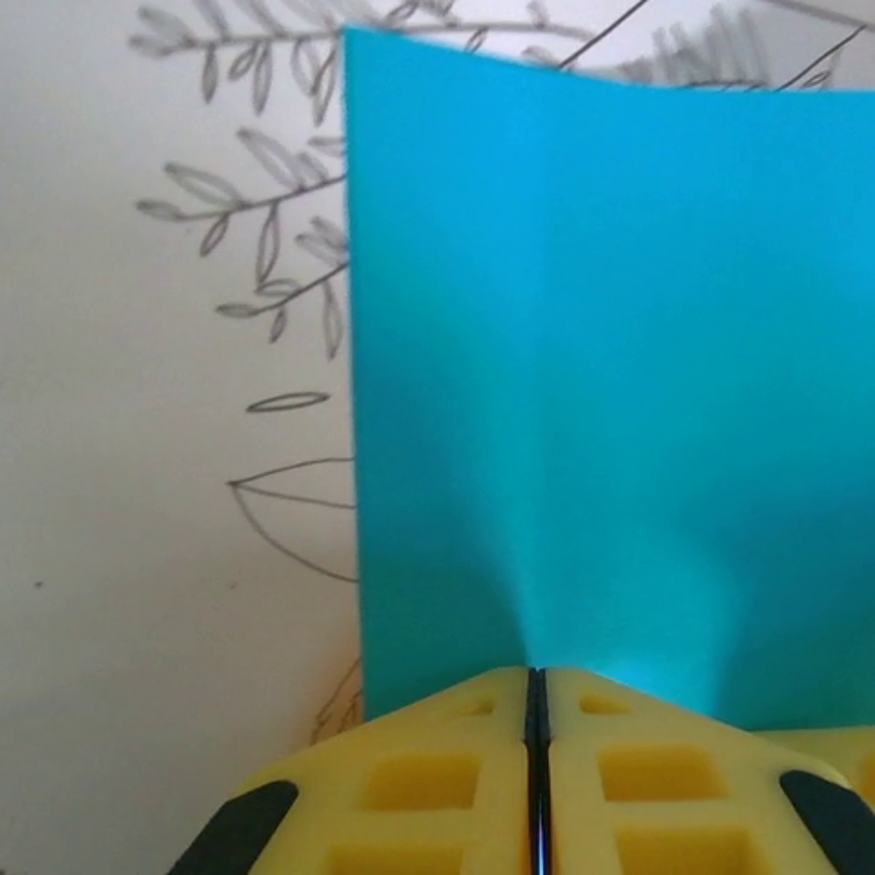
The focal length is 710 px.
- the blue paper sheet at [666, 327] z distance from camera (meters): 0.088
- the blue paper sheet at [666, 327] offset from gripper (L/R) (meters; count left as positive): -0.016
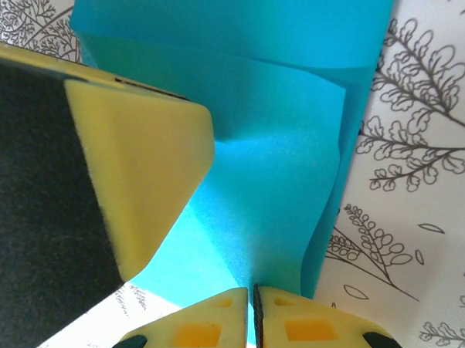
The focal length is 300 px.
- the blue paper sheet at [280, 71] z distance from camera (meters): 0.069
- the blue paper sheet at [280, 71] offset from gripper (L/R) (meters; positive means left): -0.006
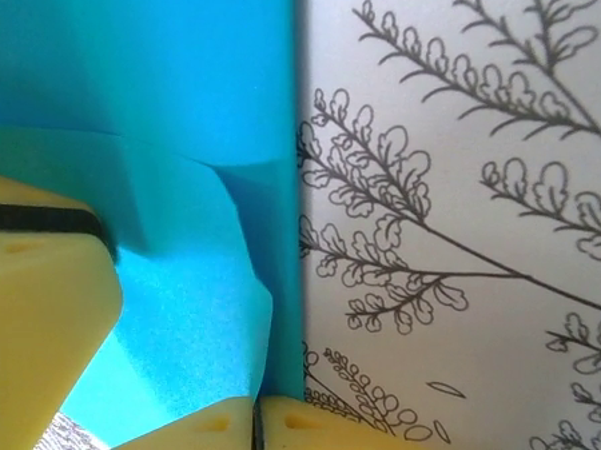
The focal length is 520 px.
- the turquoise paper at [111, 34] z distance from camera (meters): 0.078
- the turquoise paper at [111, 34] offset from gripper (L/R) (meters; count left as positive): 0.022
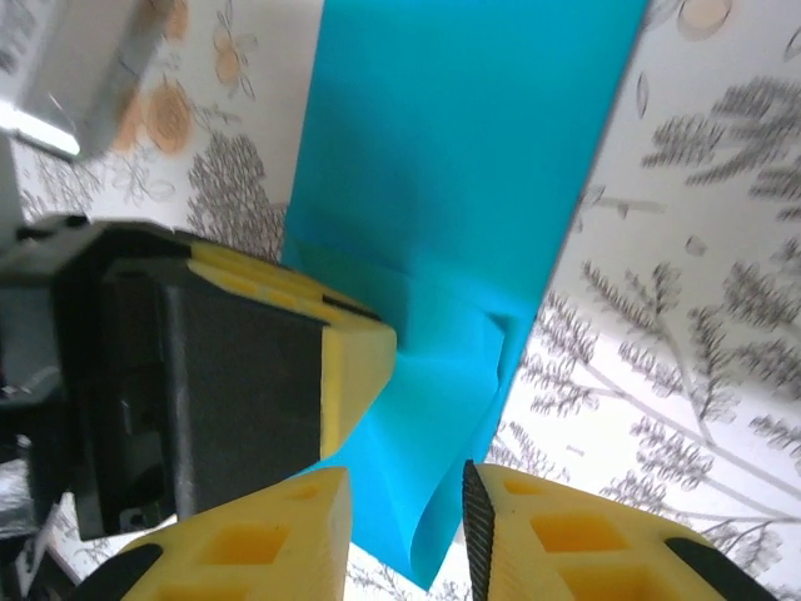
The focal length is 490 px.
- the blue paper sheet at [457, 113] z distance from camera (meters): 0.134
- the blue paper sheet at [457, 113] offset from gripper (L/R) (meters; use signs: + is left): -0.014
